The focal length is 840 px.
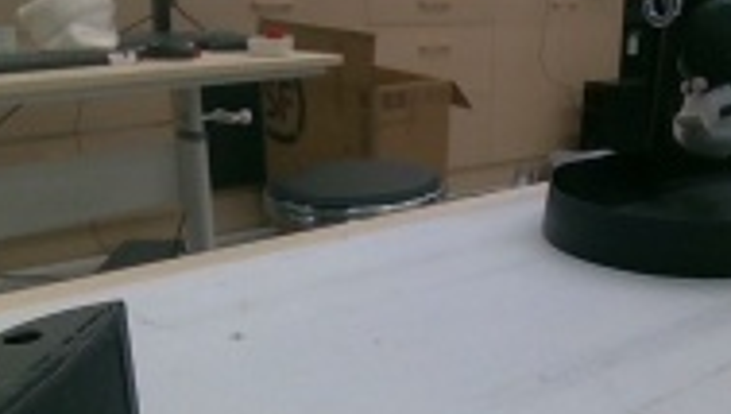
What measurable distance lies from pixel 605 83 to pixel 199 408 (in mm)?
3359

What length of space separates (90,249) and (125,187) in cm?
23.0

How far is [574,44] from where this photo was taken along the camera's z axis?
134.70 inches

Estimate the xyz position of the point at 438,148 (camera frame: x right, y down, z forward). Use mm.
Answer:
(215, -162, 2420)

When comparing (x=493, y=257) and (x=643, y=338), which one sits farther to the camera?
(x=493, y=257)

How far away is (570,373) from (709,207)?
284 mm

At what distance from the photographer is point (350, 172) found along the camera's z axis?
1578 millimetres

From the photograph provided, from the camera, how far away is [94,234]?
226.9 cm

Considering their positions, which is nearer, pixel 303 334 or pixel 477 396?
pixel 477 396

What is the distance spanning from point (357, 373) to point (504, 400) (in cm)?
5.8

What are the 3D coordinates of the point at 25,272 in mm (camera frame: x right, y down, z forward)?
(-838, 169, 2179)

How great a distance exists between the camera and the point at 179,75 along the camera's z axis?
1.58 meters

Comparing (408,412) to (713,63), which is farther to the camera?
(713,63)

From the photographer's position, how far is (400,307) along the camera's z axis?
0.38m

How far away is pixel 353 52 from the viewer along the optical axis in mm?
2316

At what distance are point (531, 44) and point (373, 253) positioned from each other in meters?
3.00

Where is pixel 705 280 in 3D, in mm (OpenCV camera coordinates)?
(169, 36, 400)

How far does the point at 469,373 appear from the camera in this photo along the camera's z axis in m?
0.31

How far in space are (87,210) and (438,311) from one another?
1876 mm

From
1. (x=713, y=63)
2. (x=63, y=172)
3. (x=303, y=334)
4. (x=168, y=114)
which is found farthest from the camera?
(x=168, y=114)

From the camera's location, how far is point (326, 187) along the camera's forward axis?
145.5 centimetres

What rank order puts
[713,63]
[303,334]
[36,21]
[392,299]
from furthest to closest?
[36,21] > [713,63] > [392,299] > [303,334]

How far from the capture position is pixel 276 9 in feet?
8.98
